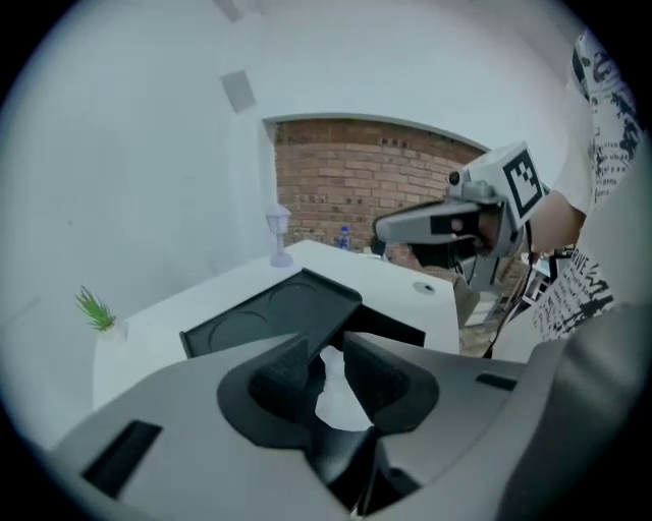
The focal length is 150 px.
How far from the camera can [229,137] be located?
739mm

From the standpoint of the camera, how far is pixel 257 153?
0.840 meters

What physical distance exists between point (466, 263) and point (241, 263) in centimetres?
122.0

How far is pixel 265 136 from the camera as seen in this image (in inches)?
35.05

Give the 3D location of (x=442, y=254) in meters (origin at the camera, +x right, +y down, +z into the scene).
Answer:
(0.161, -0.008, 0.189)

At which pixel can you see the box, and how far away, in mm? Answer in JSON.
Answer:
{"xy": [276, 310], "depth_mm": 242}

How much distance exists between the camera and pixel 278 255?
0.526 m

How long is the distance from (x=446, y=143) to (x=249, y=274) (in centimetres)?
163.4

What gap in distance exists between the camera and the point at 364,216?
1223mm

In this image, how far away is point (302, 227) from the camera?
1.312 m

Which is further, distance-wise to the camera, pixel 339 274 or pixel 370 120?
pixel 370 120

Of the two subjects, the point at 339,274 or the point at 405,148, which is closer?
the point at 339,274

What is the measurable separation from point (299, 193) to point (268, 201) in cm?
25.7

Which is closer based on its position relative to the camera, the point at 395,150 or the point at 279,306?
the point at 279,306

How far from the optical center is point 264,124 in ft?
2.745

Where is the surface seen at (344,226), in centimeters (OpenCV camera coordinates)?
(12.8, -26.4, 116.9)

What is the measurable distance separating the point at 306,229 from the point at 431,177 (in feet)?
3.759

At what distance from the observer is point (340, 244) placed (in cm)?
123.1
